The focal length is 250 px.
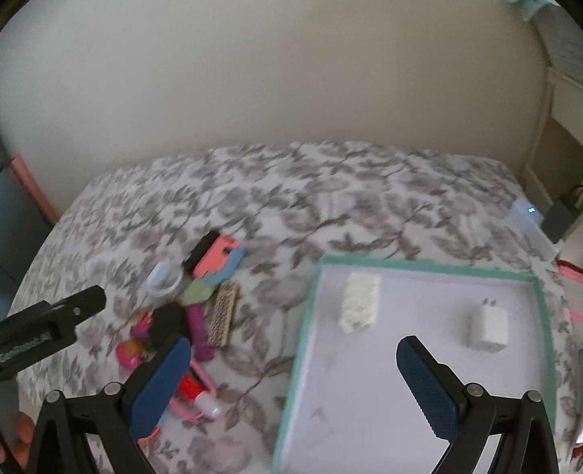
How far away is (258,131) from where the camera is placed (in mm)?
547

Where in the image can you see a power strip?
(529,221)

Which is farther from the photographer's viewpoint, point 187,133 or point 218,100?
point 187,133

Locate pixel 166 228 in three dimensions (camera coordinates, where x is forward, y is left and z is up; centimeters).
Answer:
(39.5, 21.8, 1.9)

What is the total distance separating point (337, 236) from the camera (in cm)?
32.2

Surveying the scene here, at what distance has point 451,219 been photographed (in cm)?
31.1

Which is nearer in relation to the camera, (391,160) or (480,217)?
(480,217)

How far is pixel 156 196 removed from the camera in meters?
0.482

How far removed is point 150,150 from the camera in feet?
2.090

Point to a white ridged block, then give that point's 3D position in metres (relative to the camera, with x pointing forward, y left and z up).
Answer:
[360,304], at (0.206, -0.061, -0.058)

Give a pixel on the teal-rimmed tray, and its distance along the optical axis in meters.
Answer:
(424, 266), 0.244 meters

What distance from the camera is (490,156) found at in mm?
426

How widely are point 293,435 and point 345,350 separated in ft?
0.326

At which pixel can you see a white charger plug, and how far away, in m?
(489, 327), 0.179 m

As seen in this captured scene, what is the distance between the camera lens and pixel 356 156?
447 mm

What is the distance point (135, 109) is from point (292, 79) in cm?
45.6

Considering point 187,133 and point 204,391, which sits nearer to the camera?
point 204,391

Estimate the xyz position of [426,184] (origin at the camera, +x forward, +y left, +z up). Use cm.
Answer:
(36.9, -22.6, 9.4)

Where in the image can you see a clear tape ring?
(165, 278)

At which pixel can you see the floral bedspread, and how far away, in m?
(327, 189), 0.389 m

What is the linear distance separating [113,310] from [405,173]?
1.750ft

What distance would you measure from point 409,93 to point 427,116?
6.3 cm

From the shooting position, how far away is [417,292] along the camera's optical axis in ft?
0.819
